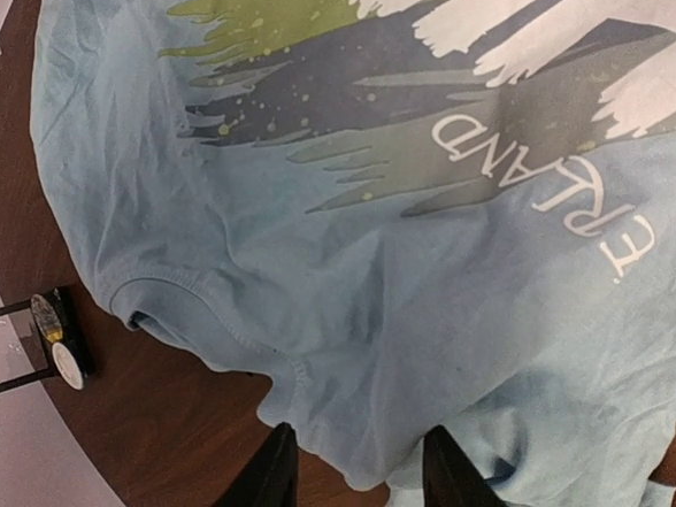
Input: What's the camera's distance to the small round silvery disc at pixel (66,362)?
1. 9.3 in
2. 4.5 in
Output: 1
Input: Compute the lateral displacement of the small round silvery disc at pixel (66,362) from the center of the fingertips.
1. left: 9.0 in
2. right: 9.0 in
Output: 1
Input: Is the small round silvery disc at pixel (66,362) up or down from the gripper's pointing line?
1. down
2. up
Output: 1
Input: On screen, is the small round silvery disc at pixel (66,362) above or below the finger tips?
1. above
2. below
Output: 1
